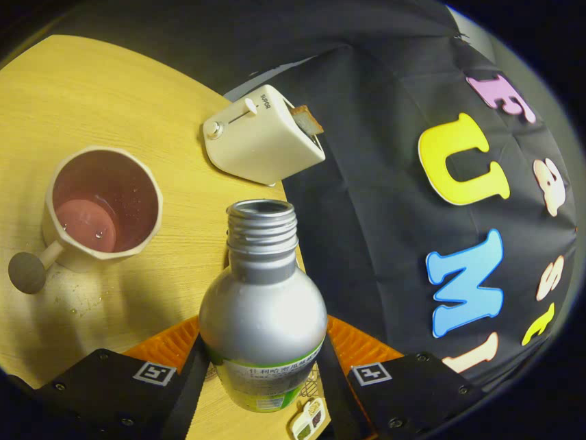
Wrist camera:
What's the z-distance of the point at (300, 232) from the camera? About 686 mm.
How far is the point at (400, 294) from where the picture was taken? 561 mm.
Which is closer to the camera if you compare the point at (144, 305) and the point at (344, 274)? It looks like the point at (144, 305) is nearer.
